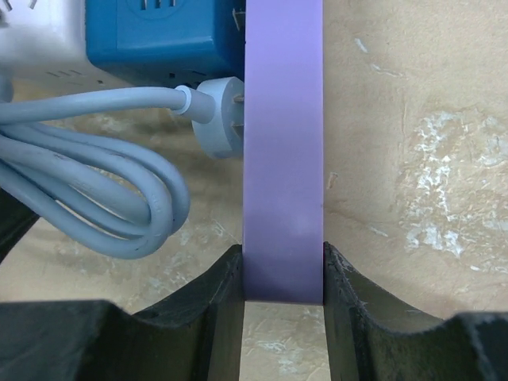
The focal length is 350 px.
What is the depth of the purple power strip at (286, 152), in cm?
13.5
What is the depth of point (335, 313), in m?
0.10
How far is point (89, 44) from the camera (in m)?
0.14
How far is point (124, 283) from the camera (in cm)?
21.6
